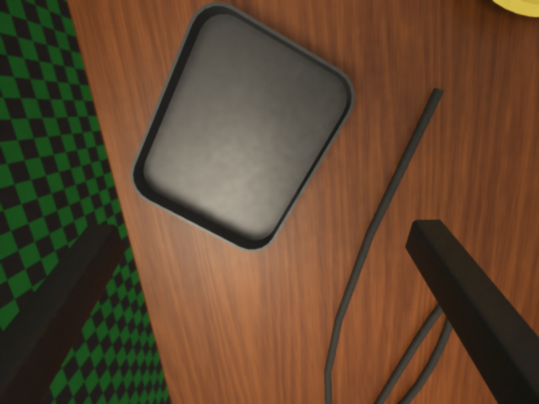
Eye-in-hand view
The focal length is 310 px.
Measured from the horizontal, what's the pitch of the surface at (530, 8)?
1 degree
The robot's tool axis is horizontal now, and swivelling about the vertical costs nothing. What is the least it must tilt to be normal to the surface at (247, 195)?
90 degrees
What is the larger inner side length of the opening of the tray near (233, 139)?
10.3 cm
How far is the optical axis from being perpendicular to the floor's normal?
73 degrees
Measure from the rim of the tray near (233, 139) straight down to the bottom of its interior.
1.3 cm
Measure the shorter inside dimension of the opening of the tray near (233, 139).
8.4 cm
